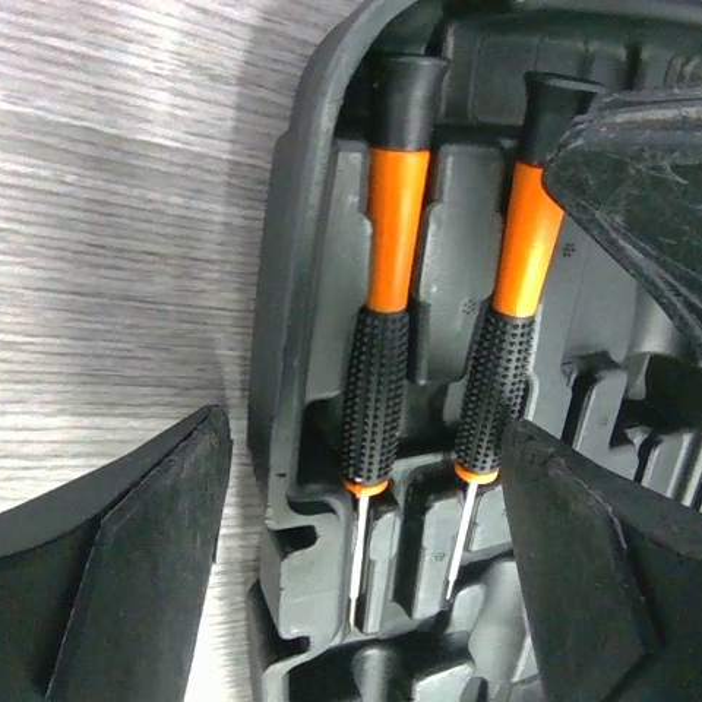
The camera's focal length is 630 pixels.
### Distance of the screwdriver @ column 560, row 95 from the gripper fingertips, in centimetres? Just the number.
8.3

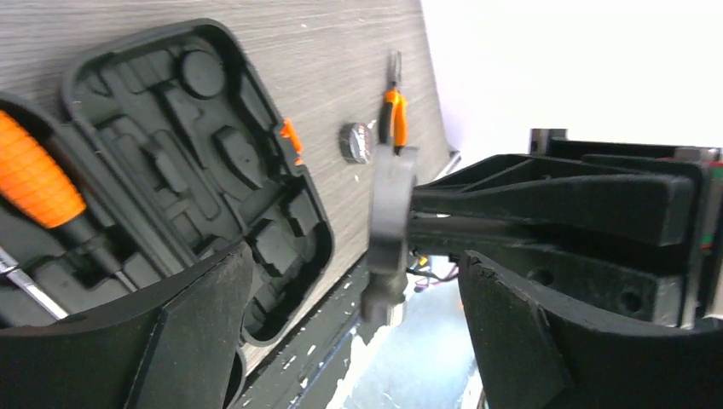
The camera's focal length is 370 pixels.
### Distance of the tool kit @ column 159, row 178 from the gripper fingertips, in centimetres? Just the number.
17.7

